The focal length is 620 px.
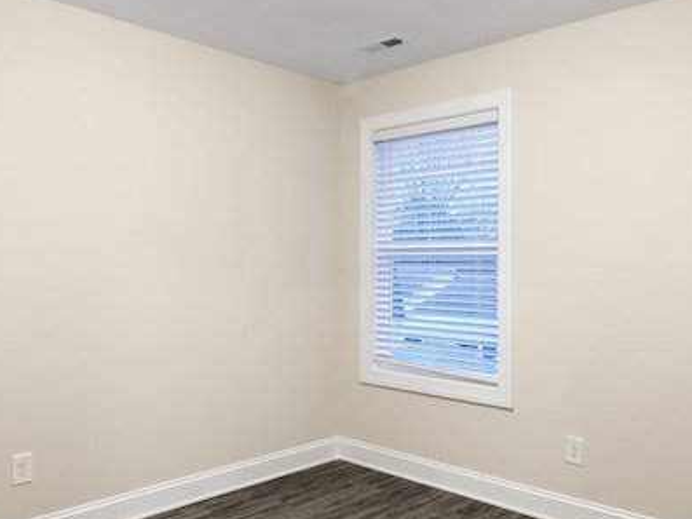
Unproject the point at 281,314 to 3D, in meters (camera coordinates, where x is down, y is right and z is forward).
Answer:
(0.34, -0.40, 3.87)

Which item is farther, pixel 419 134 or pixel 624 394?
pixel 419 134

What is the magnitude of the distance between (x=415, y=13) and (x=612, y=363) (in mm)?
1934

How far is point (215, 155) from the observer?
3524mm

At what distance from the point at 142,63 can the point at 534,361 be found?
2.55 metres

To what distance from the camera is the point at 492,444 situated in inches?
134

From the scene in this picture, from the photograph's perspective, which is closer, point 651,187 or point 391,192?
point 651,187

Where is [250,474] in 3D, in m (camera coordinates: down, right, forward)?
(1.27, -0.57, 3.63)

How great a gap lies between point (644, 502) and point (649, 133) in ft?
5.59

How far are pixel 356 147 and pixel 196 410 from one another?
196 centimetres

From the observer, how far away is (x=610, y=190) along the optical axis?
9.89 ft

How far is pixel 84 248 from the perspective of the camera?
2967mm

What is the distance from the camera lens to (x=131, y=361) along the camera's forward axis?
10.3 ft

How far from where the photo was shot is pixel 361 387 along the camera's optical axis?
4.08m

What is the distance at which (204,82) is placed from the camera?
3.47m

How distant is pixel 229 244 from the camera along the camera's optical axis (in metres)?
3.59

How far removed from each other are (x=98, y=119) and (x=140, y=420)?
1528 mm

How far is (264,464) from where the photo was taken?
12.2ft

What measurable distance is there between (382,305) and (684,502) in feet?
6.41

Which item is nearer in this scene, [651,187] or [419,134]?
[651,187]

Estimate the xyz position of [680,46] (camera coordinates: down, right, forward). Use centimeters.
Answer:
(-95, 149, 279)
